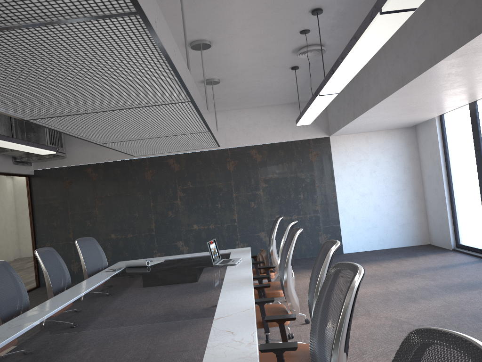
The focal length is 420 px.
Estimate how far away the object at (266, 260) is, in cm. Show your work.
Edge pixels: (263, 248), (262, 272)
Actual size ≈ 31.6 cm
Size in pixels = √((263 - 262)² + (272 - 248)²) = 24 px
Distance = focal length · actual size / size in pixels = 420 · 31.6 / 24 = 553.0 cm
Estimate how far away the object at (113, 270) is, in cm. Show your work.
Edge pixels: (105, 270), (122, 269)
Actual size ≈ 20.9 cm
Size in pixels = √((122 - 105)² + (270 - 269)²) = 17 px
Distance = focal length · actual size / size in pixels = 420 · 20.9 / 17 = 516.4 cm
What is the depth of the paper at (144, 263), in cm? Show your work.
Edge pixels: (124, 263), (164, 261)
Actual size ≈ 52.2 cm
Size in pixels = √((164 - 124)² + (263 - 261)²) = 40 px
Distance = focal length · actual size / size in pixels = 420 · 52.2 / 40 = 548.1 cm
